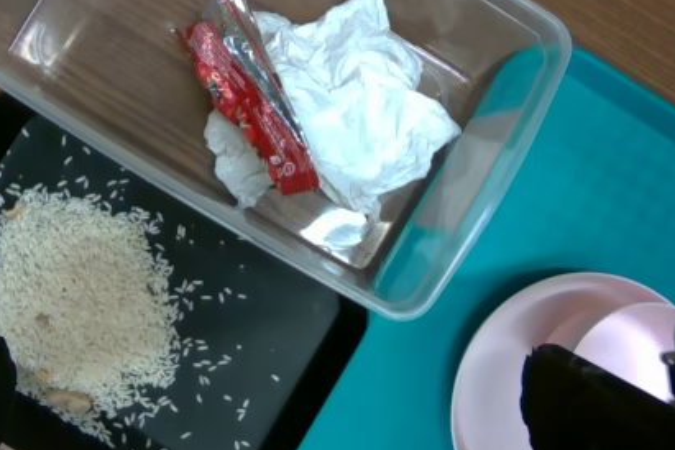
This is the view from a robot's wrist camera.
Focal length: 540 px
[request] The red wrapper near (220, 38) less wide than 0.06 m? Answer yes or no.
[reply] Yes
